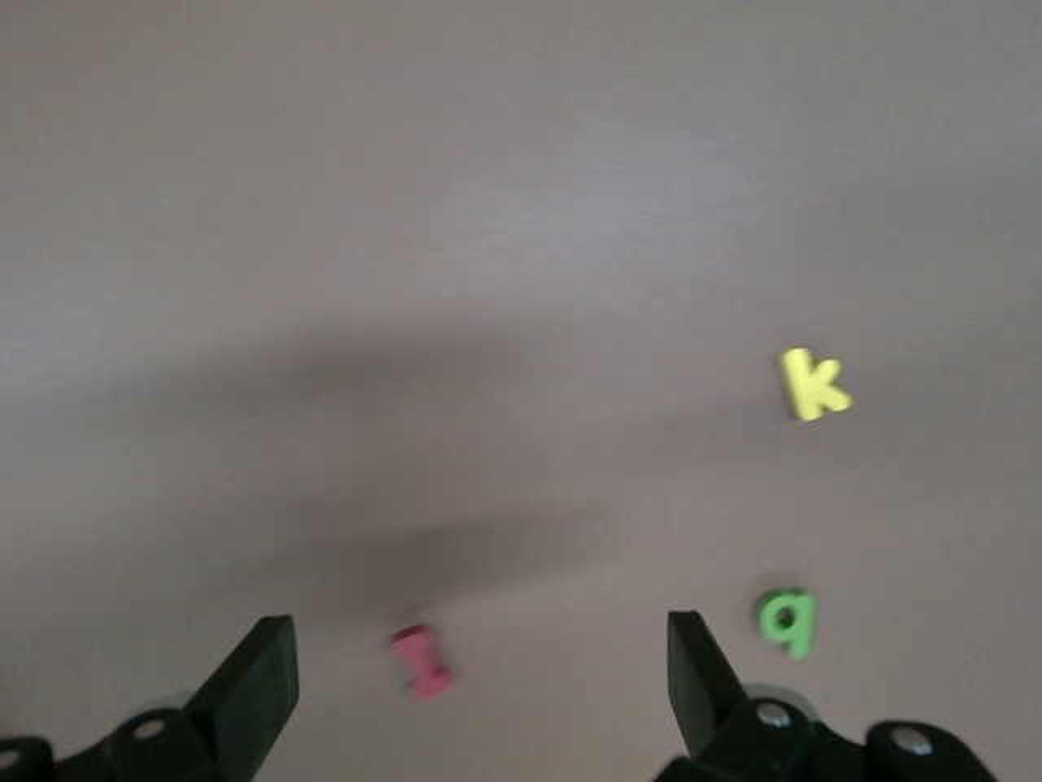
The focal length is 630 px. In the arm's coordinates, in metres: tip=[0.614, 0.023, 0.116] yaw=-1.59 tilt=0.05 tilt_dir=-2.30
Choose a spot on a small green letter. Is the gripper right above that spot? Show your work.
Small green letter: pixel (787, 610)
Spot straight below the gripper: (487, 487)
Error right in the image ~ 0.142 m
Error up in the image ~ -0.066 m
Image right, in the arm's axes = (cos(yaw), sin(yaw)) = (cos(-1.59), sin(-1.59)) = (-0.019, -1.000)
Image up, in the arm's axes = (-sin(yaw), cos(yaw)) = (1.000, -0.019)
Move = error right * image right + error up * image up = 0.142 * (-0.019, -1.000) + (-0.066) * (1.000, -0.019) = (-0.069, -0.141) m
Target = tip + move = (0.614, 0.023) + (-0.069, -0.141) = (0.545, -0.118) m
Distance to move = sqrt((-0.069)**2 + (-0.141)**2) = 0.157 m
Lined up (within 0.02 m)? 0.157 >= 0.02, so no
